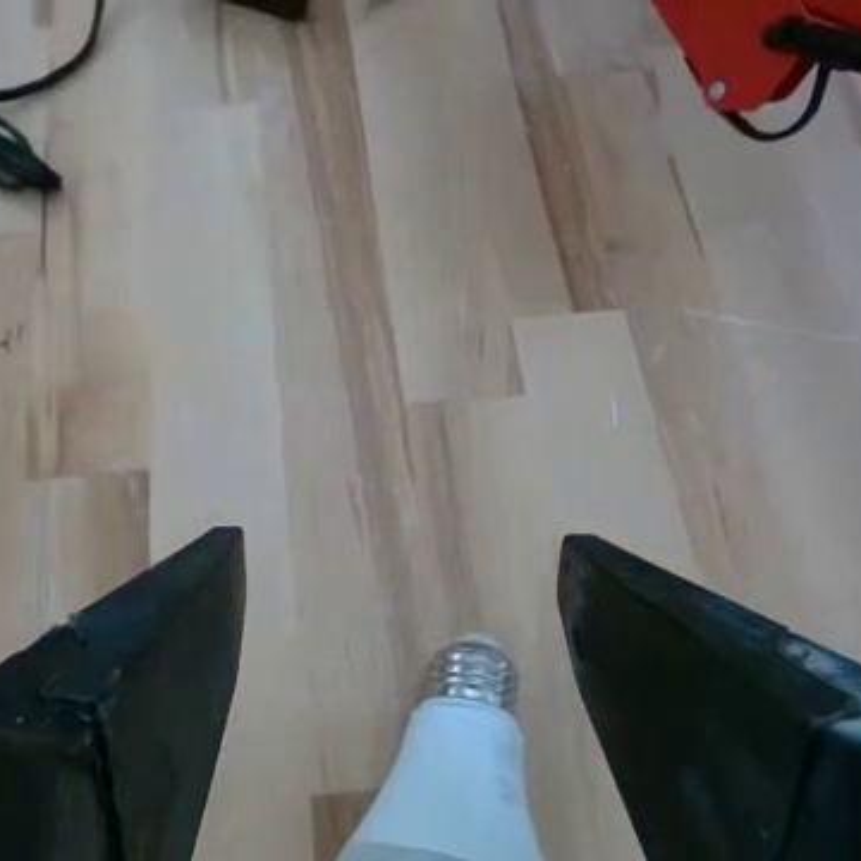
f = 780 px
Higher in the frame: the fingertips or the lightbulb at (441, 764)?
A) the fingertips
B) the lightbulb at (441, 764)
A
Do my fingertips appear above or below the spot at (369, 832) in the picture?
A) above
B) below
A
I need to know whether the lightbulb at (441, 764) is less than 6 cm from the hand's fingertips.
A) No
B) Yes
A
